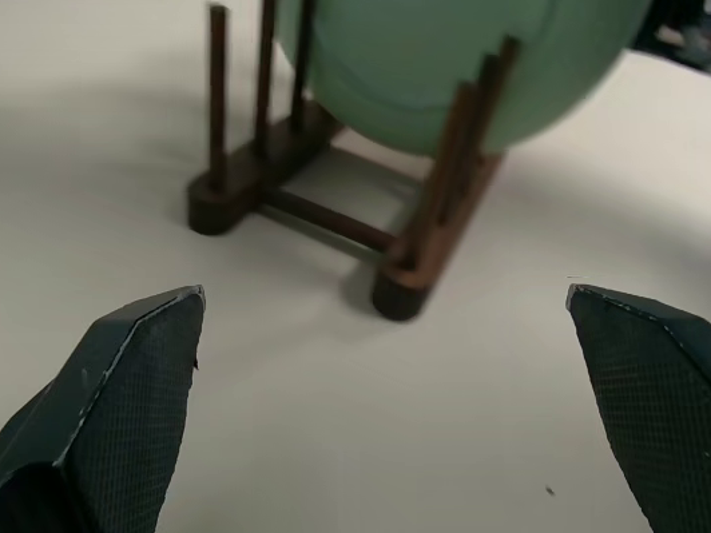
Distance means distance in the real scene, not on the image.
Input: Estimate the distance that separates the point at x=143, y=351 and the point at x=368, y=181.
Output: 231 mm
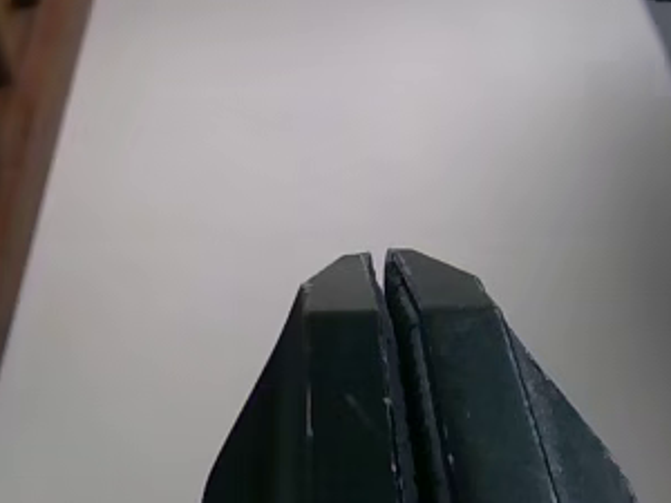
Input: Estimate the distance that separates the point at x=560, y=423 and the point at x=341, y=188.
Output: 150 mm
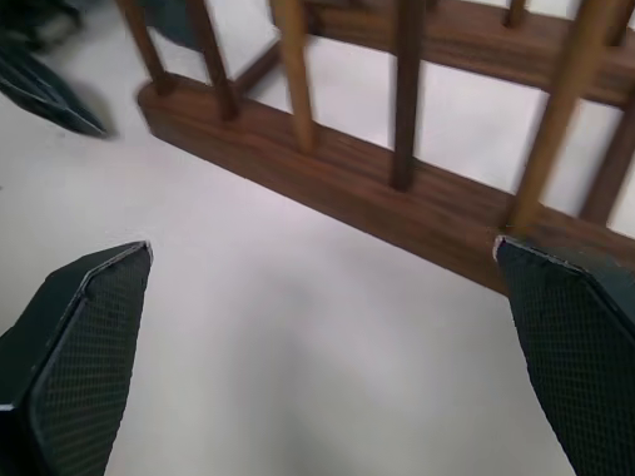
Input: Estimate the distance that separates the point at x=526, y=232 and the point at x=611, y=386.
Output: 93 mm
